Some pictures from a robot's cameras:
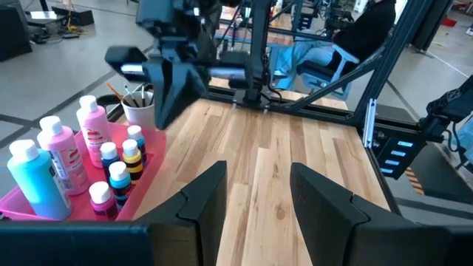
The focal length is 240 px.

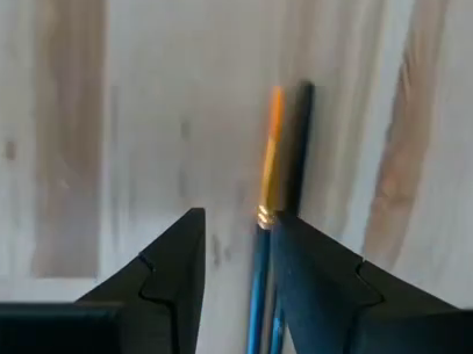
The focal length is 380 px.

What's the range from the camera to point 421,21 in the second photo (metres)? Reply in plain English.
From the look of it, point 421,21 in the second photo is 0.1 metres from the camera.
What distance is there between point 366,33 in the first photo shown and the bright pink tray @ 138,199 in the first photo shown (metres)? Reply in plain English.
Measured point to point, point 366,33 in the first photo shown and the bright pink tray @ 138,199 in the first photo shown are 1.7 metres apart.
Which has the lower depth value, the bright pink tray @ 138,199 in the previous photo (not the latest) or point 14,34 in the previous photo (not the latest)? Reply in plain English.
Depth-wise, of the bright pink tray @ 138,199 in the previous photo (not the latest) and point 14,34 in the previous photo (not the latest), the nearer is the bright pink tray @ 138,199 in the previous photo (not the latest).
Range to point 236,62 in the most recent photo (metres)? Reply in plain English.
Point 236,62 in the most recent photo appears at a camera distance of 0.1 metres.
